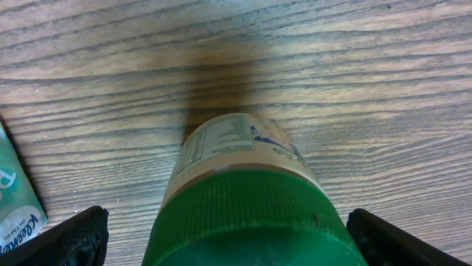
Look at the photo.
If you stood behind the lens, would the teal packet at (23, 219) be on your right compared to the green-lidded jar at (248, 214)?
no

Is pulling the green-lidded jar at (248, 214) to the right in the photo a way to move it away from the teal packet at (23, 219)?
yes

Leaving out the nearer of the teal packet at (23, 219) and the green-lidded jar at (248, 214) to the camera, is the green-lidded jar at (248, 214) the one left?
no

